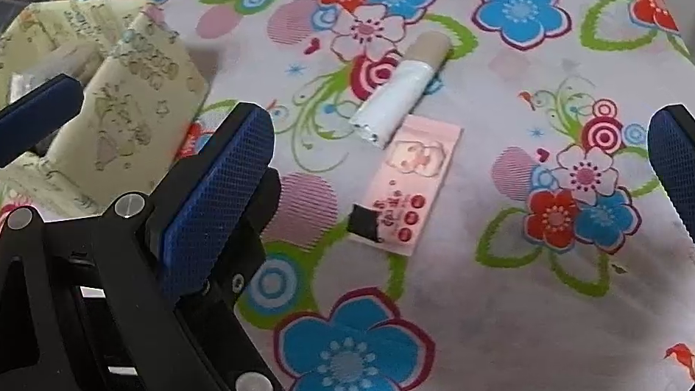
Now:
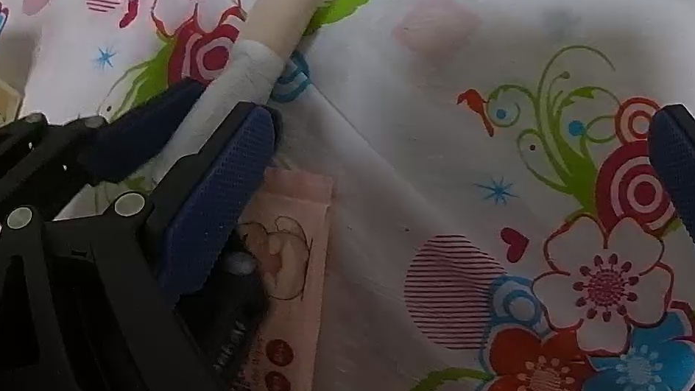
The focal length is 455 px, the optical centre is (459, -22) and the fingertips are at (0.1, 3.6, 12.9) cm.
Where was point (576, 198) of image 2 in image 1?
[572, 137]
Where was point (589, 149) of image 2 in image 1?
[579, 118]
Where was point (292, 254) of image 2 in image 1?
[435, 157]
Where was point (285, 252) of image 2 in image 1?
[432, 155]
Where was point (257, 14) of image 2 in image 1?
[415, 52]
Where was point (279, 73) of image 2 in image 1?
[429, 80]
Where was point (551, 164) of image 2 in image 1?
[561, 123]
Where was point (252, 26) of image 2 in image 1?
[416, 55]
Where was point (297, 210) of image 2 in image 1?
[440, 137]
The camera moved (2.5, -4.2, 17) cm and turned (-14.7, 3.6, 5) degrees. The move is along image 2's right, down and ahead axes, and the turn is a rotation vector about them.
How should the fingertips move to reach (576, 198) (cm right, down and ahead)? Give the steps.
Same point in image 1: (572, 137)
Lens distortion: noticeable, but triangulation still works here
With the camera's turn undone = (572, 137) rotated by (14.7, -3.6, -5) degrees = (545, 5)
Shift in y = 5 - 198 = -193 px
Pixels from centre = 5 - (-22) = 27 px
Depth = (focal length × move down - pixels from centre × move ahead) / shift = (455 × (-4.2) - 27 × 17) / (-193) = (-1911 - 459) / (-193) = -2370 / (-193) = 12.3 cm
Right of the camera ≈ 3.5 cm
Down from the camera ≈ 6.7 cm
Offset = (right, down, depth) - fingertips = (3.5, 6.7, 12.3) - (0.1, 3.6, 12.9) = (3.4, 3.1, -0.6) cm
Between the fingers? no
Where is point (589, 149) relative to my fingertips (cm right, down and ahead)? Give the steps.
Same point in image 1: (579, 118)
Lens distortion: noticeable, but triangulation still works here
With the camera's turn undone = (579, 118) rotated by (14.7, -3.6, -5) degrees = (551, -13)
Shift in y = -13 - 149 = -162 px
Pixels from centre = -13 - (-22) = 9 px
Depth = (focal length × move down - pixels from centre × move ahead) / shift = (455 × (-4.2) - 9 × 17) / (-162) = (-1911 - 153) / (-162) = -2064 / (-162) = 12.7 cm
Right of the camera ≈ 3.9 cm
Down from the camera ≈ 5.2 cm
Offset = (right, down, depth) - fingertips = (3.9, 5.2, 12.7) - (0.1, 3.6, 12.9) = (3.8, 1.6, -0.2) cm
Between the fingers? maybe
